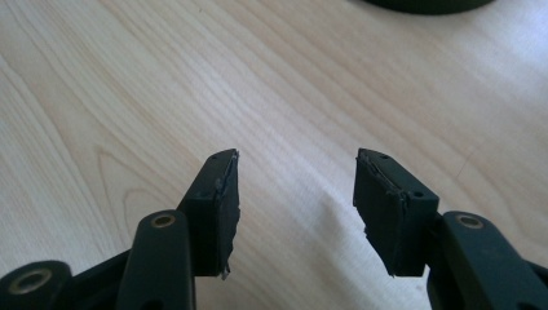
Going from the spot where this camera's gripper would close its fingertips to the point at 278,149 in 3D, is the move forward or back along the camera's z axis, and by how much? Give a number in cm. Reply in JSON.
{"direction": "forward", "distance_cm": 3.4}

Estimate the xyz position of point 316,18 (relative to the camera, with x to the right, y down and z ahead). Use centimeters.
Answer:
(2.7, -8.5, 17.6)

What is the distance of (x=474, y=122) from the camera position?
149 millimetres

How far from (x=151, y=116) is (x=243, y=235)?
0.082 metres

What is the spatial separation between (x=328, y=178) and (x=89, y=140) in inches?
5.06

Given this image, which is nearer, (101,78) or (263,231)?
(263,231)

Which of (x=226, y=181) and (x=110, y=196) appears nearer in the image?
(x=226, y=181)

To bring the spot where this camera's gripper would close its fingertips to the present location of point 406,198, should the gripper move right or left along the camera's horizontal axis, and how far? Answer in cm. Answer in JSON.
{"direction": "right", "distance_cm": 2.5}

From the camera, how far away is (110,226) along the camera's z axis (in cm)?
13.4

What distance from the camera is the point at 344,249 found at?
0.421 ft

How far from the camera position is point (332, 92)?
0.157m

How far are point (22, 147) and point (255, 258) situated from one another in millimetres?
138

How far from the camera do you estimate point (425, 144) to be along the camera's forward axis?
145 millimetres

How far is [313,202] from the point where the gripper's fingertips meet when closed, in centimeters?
3.1

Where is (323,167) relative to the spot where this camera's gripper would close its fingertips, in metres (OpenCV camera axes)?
(0.017, 0.000, 0.030)

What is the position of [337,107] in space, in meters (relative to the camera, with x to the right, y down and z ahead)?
(0.035, -0.026, 0.154)

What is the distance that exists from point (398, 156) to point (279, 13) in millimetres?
114

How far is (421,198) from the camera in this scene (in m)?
0.069

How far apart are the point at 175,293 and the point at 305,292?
8.9 centimetres

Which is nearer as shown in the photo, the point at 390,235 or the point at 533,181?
the point at 390,235

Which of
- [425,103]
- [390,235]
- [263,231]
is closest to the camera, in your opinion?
[390,235]

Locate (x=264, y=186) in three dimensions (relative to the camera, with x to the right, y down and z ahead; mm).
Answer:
(-5, 16, 139)

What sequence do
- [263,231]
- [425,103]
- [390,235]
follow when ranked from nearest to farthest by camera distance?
[390,235] < [263,231] < [425,103]

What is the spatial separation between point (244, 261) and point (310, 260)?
1.18 inches

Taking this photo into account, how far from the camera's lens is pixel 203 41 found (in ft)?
0.563

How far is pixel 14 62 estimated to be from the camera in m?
0.170

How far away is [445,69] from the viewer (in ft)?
0.528
